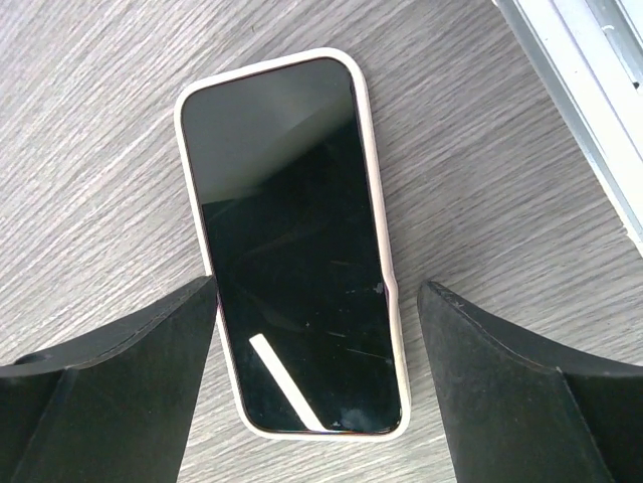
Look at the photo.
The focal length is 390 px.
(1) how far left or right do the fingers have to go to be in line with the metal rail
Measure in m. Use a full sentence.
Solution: I need to move sideways to line up with the metal rail, and the move is 0.088 meters to the right.
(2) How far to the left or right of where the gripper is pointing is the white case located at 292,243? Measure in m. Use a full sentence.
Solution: The horizontal offset in the image from the tool tip to the white case is 0.009 meters to the left.
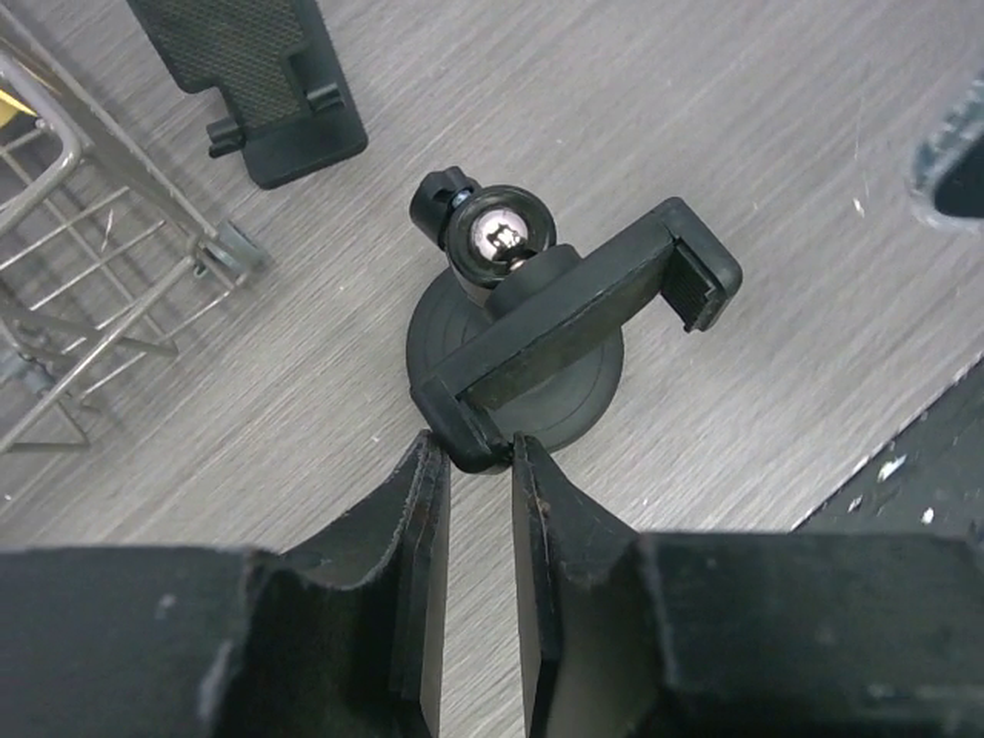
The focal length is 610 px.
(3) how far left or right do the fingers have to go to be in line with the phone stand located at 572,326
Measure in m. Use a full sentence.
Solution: I need to move sideways to line up with the phone stand located at 572,326, and the move is 0.020 meters to the right.
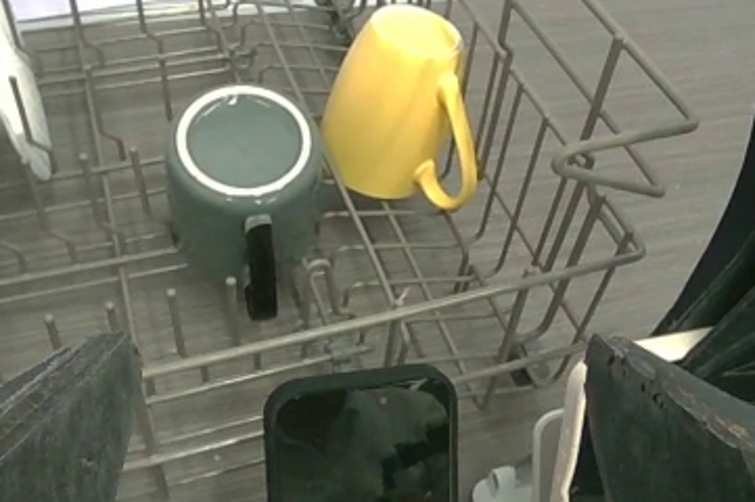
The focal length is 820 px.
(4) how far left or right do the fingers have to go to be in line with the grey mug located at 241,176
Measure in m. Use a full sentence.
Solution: I need to move sideways to line up with the grey mug located at 241,176, and the move is 0.066 meters to the left.
